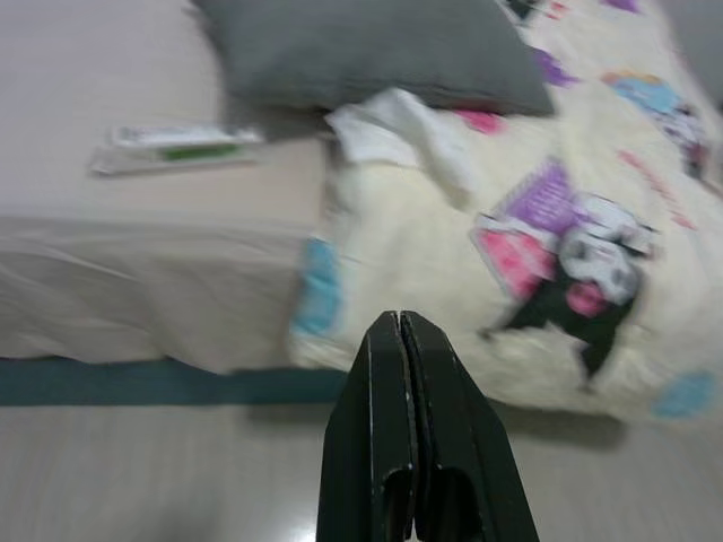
1. Give me the range from the camera to the spot at x=521, y=323.
(a) 9 in (b) 6 in (c) 13 in (d) 19 in
(d) 19 in
2. What depth does the camera see the spot at x=444, y=443 at?
(a) 11 in (b) 3 in (c) 6 in
(b) 3 in
3. Between the spot at x=608, y=457 and the spot at x=209, y=182, which is at greater depth?
(a) the spot at x=608, y=457 (b) the spot at x=209, y=182
(a) the spot at x=608, y=457
4. Is the spot at x=264, y=427 farther from the camera than the spot at x=636, y=156, or is it the other way around?
(a) the spot at x=264, y=427 (b) the spot at x=636, y=156
(a) the spot at x=264, y=427
